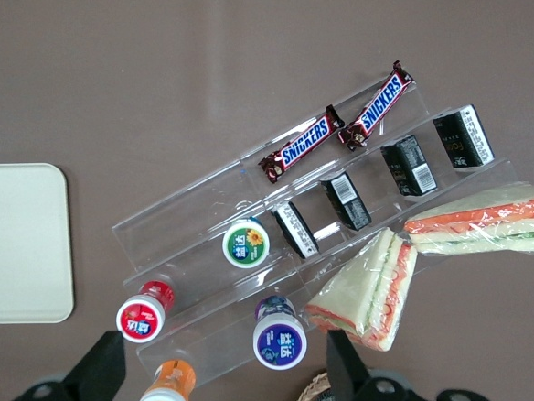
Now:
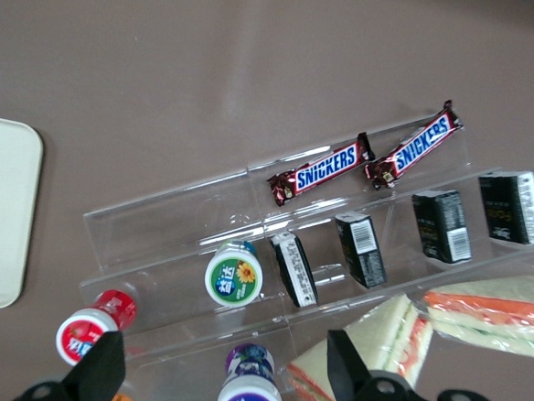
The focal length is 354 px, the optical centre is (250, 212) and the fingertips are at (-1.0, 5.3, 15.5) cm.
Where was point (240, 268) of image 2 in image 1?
[249, 234]
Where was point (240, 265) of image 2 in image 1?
[248, 233]
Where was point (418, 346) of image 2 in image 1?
[405, 265]
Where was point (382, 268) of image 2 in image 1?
[366, 212]
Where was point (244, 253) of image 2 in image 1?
[250, 222]
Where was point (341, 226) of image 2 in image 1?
[325, 185]
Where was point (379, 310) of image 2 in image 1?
[369, 245]
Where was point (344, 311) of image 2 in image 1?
[342, 253]
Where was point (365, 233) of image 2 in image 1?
[344, 185]
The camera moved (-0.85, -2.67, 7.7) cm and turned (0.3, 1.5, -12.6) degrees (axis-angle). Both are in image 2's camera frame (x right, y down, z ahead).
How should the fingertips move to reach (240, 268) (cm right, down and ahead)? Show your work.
Match in image 1: (249, 234)
Lens distortion: small
Corrected for the turn = (249, 234) rotated by (-0.3, -1.5, 12.6) degrees = (235, 234)
Parallax in y = 234 - 268 = -34 px
Pixels from centre = 234 - 212 = 22 px
Depth = (focal length · move down - pixels from centre · move ahead) / parallax = (354 · (-2.67) - 22 · 7.7) / (-34) = (-945.18 - 169.4) / (-34) = -1114.58 / (-34) = 32.8 cm
Right of the camera = (x - centre x) · depth / focal length = (240 - 250) · 32.8 / 354 = -0.9 cm
Down from the camera = (y - centre y) · depth / focal length = (268 - 212) · 32.8 / 354 = 5.2 cm
From the fingertips = (right, down, depth) - fingertips = (-0.9, 5.2, 32.8) - (-1.0, 5.3, 15.5) = (0.1, -0.1, 17.3) cm
Between the fingers? no
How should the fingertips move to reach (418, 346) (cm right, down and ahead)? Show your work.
Match in image 1: (405, 265)
Lens distortion: small
Corrected for the turn = (405, 265) rotated by (-0.3, -1.5, 12.6) degrees = (379, 298)
Parallax in y = 298 - 346 = -48 px
Pixels from centre = 298 - 212 = 86 px
Depth = (focal length · move down - pixels from centre · move ahead) / parallax = (354 · (-2.67) - 86 · 7.7) / (-48) = (-945.18 - 662.2) / (-48) = -1607.38 / (-48) = 33.5 cm
Right of the camera ≈ 16.0 cm
Down from the camera ≈ 12.8 cm
From the fingertips = (right, down, depth) - fingertips = (16.0, 12.8, 33.5) - (-1.0, 5.3, 15.5) = (17.0, 7.5, 18.0) cm
Between the fingers? no
